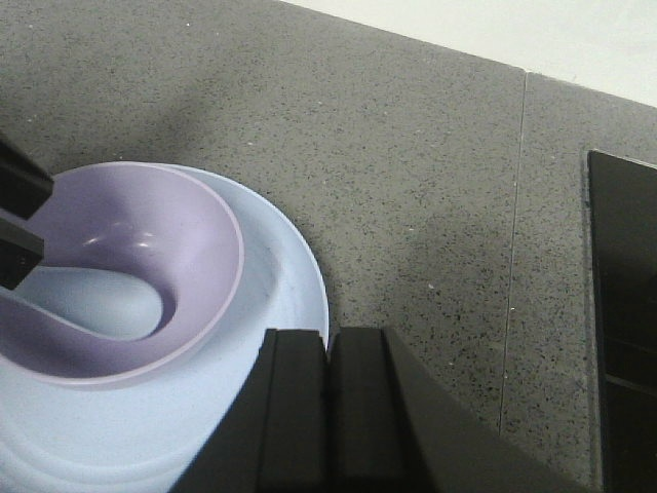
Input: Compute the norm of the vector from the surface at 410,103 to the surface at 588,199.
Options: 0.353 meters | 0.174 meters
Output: 0.174 meters
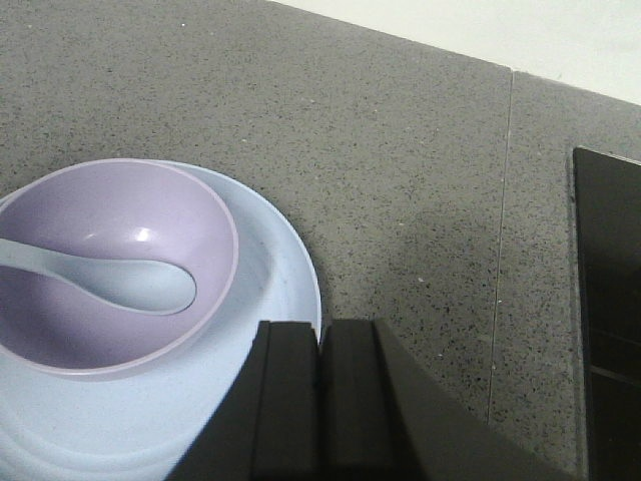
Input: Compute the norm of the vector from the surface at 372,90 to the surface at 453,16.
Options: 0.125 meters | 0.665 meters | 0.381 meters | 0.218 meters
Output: 0.125 meters
